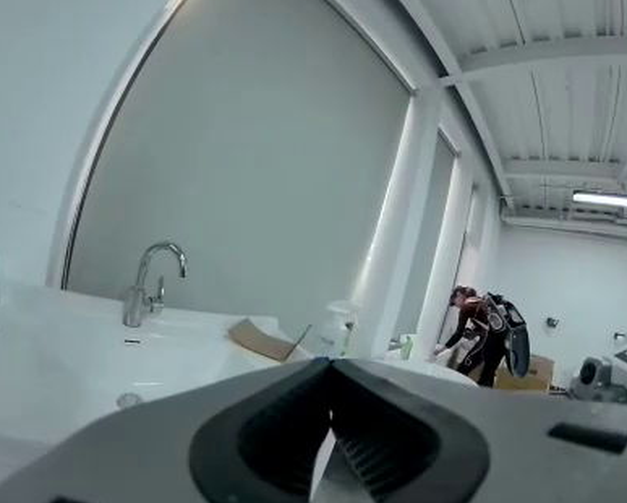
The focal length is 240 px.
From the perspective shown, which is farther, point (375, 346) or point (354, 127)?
point (375, 346)

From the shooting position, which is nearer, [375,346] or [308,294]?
[308,294]

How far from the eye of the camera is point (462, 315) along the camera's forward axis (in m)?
2.036

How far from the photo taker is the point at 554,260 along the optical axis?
113.96 inches

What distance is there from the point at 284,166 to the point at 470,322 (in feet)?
7.058

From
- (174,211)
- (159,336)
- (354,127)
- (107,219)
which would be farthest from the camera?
(354,127)

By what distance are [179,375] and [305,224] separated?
0.874 metres

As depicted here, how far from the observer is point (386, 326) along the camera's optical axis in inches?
62.75

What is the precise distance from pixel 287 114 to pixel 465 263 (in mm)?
2857

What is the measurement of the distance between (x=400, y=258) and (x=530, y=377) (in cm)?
208.0

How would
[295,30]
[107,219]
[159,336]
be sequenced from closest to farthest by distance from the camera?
[159,336]
[107,219]
[295,30]

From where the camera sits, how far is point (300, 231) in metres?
1.238

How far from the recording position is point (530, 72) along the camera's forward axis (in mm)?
1289

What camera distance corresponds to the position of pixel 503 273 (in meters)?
3.405

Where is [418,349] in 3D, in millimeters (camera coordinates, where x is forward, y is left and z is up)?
(2233, -1047, -997)

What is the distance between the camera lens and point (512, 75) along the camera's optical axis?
1416 millimetres

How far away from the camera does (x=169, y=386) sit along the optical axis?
1.899 ft

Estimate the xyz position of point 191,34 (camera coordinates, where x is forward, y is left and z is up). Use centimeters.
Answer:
(72.5, 50.2, 86.1)

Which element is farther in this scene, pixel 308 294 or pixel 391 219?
pixel 391 219

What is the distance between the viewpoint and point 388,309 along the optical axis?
1.570 metres

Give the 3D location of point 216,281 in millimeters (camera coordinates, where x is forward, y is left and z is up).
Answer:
(990, 408, -127)

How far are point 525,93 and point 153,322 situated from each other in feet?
10.027

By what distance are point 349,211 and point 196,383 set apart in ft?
3.834
